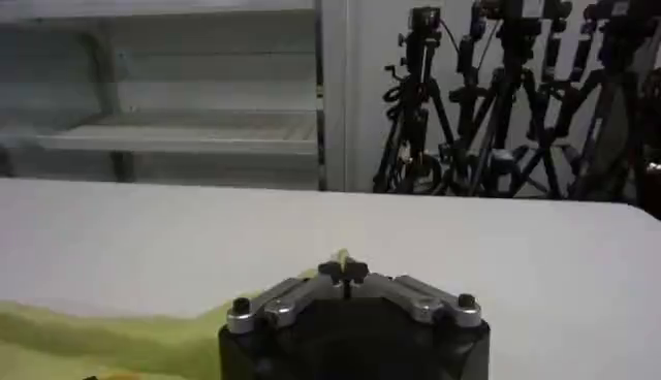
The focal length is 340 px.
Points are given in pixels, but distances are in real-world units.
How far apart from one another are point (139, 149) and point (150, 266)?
79.3 cm

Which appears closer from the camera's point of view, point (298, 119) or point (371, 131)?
point (298, 119)

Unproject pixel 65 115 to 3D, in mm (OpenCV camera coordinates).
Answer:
(-930, -281, 1169)

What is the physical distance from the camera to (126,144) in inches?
39.50

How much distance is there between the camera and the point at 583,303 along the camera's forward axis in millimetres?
284

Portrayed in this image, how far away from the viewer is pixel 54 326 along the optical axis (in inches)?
10.60

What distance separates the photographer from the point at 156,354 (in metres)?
0.246

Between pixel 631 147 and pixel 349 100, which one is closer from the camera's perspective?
pixel 631 147

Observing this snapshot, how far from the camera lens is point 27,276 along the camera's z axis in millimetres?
332

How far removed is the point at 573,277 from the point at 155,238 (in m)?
0.436

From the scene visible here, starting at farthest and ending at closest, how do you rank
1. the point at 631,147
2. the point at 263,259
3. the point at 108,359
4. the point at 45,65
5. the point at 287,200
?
the point at 45,65, the point at 631,147, the point at 287,200, the point at 263,259, the point at 108,359

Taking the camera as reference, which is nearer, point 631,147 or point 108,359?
point 108,359

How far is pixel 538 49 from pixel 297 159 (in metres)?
0.951

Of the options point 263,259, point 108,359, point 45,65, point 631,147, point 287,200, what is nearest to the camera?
point 108,359

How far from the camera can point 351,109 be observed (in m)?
1.362

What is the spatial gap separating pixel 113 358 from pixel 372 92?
1.244 meters

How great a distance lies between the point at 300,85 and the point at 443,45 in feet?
1.834

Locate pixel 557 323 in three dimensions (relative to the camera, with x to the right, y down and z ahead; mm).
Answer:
(174, 99, 265)

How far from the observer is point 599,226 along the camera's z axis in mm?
394

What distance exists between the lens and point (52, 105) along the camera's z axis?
112.7cm

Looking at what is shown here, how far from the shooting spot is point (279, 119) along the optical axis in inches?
46.05

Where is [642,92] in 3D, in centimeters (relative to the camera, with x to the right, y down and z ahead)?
(80.2, -27.0, 88.1)

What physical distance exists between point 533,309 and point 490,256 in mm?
74
